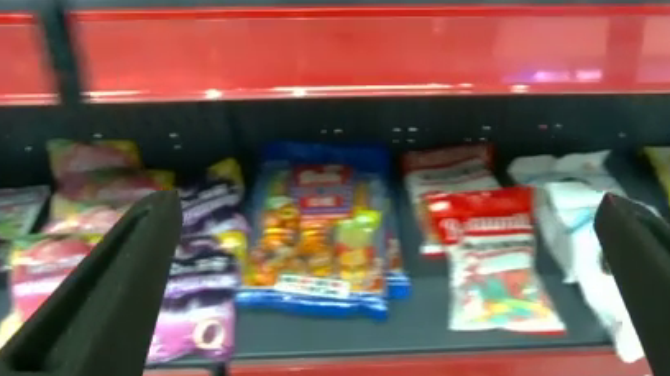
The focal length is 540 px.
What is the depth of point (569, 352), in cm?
56.9
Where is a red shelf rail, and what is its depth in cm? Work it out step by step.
Pixel: (215, 53)
Endpoints: (475, 5), (476, 92)
Size in the image = √((476 - 475)² + (92 - 5)²) = 87 px
True size ≈ 3.8 cm
Distance from the camera = focal length × true size / size in the image = 540 × 3.8 / 87 = 23.6 cm
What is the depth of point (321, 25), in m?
0.239
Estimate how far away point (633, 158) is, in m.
0.735
